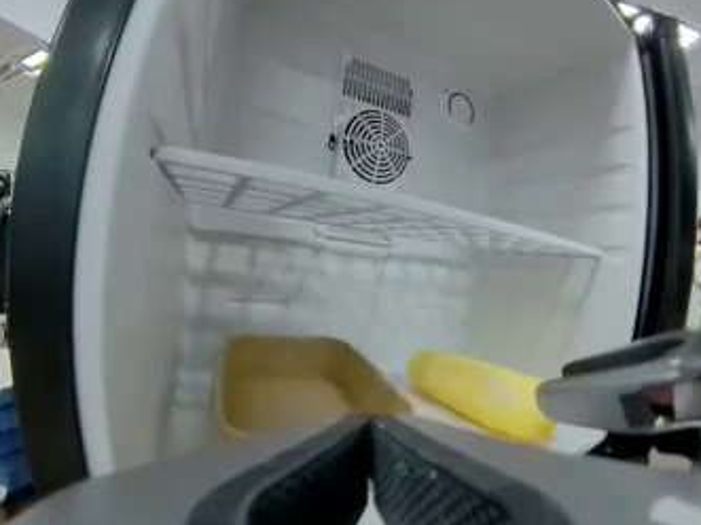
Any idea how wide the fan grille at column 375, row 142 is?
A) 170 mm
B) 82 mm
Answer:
B
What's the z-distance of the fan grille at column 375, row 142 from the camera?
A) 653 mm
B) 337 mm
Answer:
B
